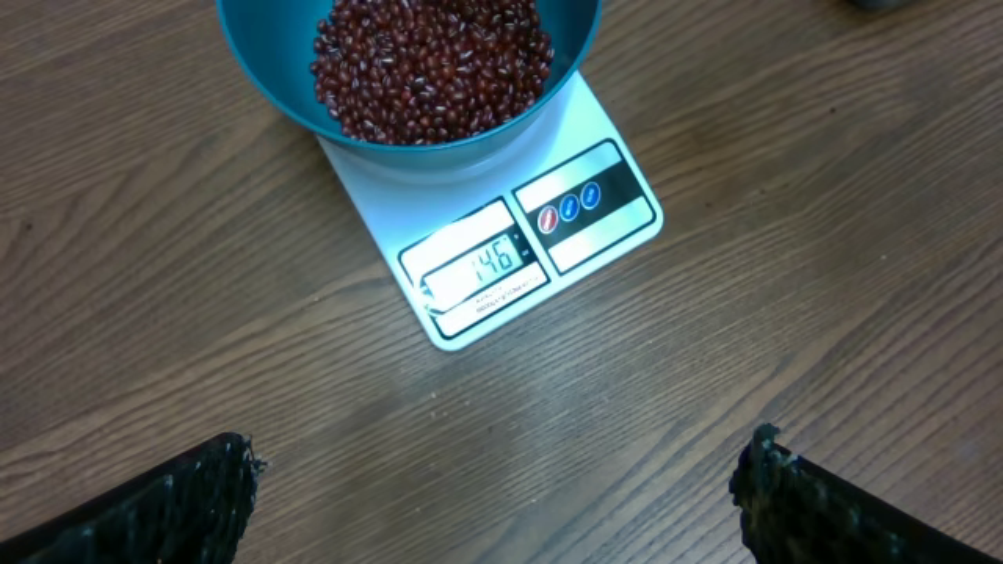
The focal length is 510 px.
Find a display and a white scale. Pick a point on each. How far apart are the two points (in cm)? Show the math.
Display: at (481, 267), depth ≈ 28.6 cm
White scale: at (492, 229), depth ≈ 28.7 cm
Gap across the image ≈ 2.2 cm
Depth gap = 28.7 − 28.6 = 0.1 cm
Straight-line distance = √(gap across the image² + depth gap²) = √(2.2² + 0.1²) = 2.2 cm
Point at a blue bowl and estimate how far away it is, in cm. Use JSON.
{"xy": [270, 25], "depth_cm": 24.6}
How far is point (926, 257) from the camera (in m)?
0.315
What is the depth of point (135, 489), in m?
0.070
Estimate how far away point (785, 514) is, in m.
0.084
